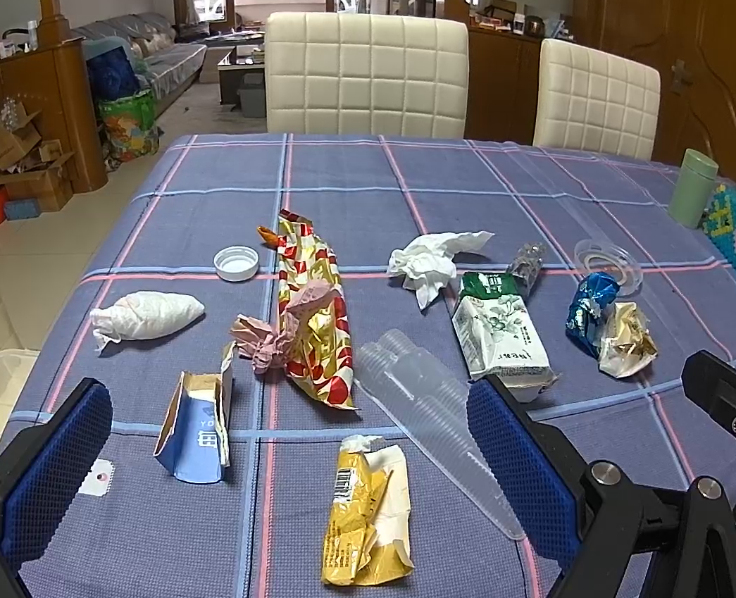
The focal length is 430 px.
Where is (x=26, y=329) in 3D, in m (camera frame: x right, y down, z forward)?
(-1.222, 0.140, 1.221)

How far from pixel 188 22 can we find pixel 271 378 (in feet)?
20.377

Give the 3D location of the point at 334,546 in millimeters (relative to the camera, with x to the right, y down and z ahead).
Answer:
(-12, 129, 200)

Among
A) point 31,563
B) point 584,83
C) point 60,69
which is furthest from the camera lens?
point 60,69

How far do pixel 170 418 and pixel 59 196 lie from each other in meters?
2.280

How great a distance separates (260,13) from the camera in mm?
4904

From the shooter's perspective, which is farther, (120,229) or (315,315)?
(120,229)

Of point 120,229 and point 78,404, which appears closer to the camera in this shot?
point 78,404

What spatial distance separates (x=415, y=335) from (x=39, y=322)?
1.539 m

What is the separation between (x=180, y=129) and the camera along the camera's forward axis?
9.212 feet

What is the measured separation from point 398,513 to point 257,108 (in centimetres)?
336.6

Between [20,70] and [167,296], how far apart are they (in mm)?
2311

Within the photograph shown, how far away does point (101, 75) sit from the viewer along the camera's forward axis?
6.783ft

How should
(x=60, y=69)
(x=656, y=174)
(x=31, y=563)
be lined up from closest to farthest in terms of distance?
(x=31, y=563) < (x=656, y=174) < (x=60, y=69)

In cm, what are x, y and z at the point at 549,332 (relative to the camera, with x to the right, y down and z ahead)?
(16.0, 3.1, 35.9)

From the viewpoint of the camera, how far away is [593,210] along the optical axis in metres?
0.558

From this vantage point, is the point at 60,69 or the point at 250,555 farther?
the point at 60,69

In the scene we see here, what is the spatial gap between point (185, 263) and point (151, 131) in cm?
259.3

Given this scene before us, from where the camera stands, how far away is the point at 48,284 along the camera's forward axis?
1.418 meters

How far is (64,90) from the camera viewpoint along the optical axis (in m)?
1.632

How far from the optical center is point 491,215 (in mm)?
509

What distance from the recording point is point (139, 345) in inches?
11.80

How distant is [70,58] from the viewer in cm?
157.7
